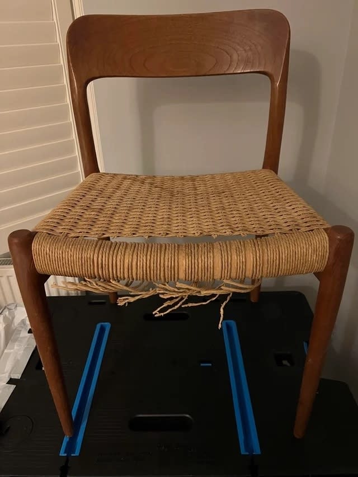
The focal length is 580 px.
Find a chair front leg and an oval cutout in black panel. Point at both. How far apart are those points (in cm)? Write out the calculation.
Chair front leg: at (324, 319), depth ≈ 93.7 cm
Oval cutout in black panel: at (161, 423), depth ≈ 109.3 cm
Difference in the image plane ≈ 34.7 cm
Depth difference = 109.3 − 93.7 = 15.6 cm
Straight-line distance = √(difference in the image plane² + depth difference²) = √(34.7² + 15.6²) = 38.0 cm
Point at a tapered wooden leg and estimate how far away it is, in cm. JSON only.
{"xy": [40, 320], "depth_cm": 94.4}
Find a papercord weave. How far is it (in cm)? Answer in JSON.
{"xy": [180, 207], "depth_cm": 105.7}
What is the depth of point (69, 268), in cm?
90.6
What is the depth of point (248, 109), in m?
1.440
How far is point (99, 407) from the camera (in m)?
1.096
